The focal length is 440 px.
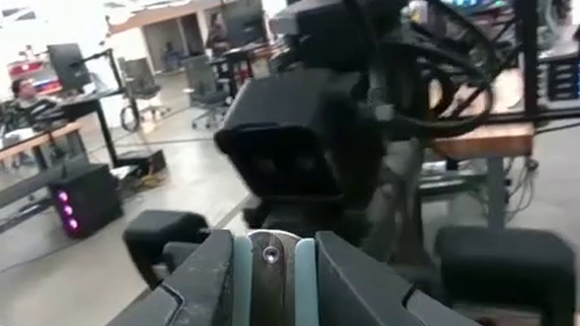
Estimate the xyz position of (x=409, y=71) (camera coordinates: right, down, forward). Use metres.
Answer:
(0.059, -0.046, 0.231)

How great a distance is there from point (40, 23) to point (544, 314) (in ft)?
17.789

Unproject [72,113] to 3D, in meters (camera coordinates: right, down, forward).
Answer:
(-1.600, -0.368, 3.087)

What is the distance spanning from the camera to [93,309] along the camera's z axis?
2.081m

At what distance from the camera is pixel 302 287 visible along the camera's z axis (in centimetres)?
9.1

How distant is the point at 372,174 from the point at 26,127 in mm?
3293

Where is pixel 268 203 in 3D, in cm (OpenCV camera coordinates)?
(-1.0, 1.8, 20.0)

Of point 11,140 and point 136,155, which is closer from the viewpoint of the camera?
point 11,140

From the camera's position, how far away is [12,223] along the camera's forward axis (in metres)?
2.640

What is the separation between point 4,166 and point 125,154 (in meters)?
0.998

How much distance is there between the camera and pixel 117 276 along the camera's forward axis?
2.344 meters

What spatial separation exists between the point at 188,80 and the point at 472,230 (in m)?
4.983

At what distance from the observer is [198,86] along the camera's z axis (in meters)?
4.819

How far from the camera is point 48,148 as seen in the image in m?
2.912

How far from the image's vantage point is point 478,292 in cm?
14.6

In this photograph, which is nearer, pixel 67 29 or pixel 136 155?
pixel 136 155

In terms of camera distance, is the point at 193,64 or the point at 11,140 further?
the point at 193,64

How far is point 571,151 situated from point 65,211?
323.0 centimetres

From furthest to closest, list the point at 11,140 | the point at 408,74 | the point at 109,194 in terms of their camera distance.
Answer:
the point at 109,194 → the point at 11,140 → the point at 408,74

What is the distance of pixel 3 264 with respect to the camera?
268.1 centimetres

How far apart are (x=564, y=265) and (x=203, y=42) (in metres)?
5.154

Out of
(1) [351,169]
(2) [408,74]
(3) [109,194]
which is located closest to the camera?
(1) [351,169]

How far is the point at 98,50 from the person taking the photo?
3.572m
